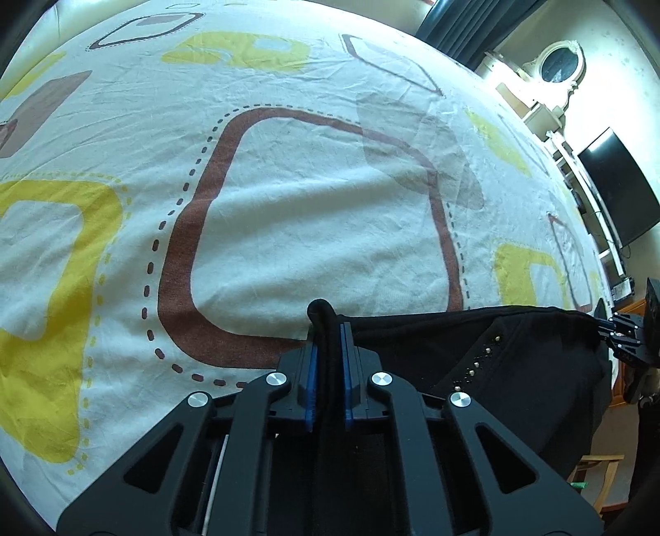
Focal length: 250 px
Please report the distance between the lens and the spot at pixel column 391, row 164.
20.3 cm.
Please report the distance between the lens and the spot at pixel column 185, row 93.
16.3 cm.
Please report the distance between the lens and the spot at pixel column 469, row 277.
18.1 cm.
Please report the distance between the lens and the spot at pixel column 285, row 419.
6.4 cm.
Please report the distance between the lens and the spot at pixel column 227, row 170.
14.6 cm.
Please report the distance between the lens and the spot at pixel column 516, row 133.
56.0 cm.
